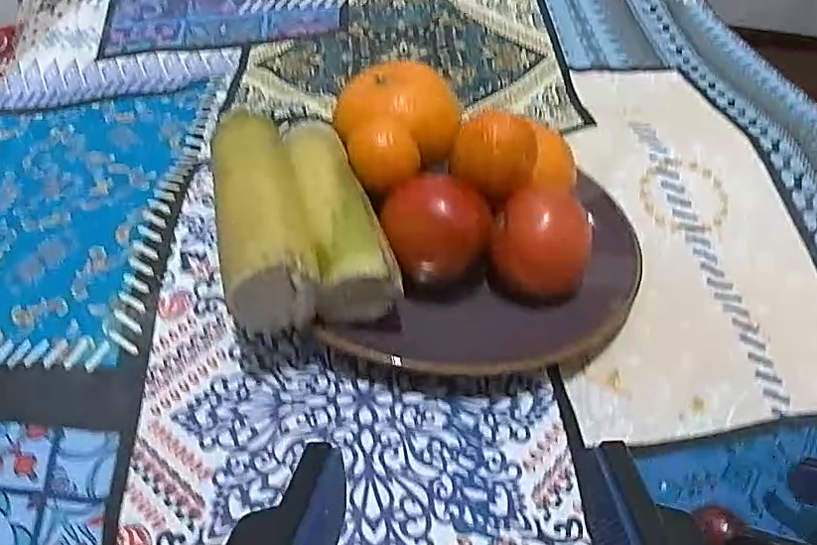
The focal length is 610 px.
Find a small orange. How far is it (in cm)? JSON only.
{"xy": [497, 147], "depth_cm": 24.9}
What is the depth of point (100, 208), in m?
0.274
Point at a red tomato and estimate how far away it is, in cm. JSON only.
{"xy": [542, 241], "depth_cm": 25.0}
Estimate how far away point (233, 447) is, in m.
0.202
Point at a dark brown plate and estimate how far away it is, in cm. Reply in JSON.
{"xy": [476, 331], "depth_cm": 25.1}
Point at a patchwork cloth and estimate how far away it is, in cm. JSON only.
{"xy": [18, 389], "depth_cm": 20.1}
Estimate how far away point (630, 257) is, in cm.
28.8
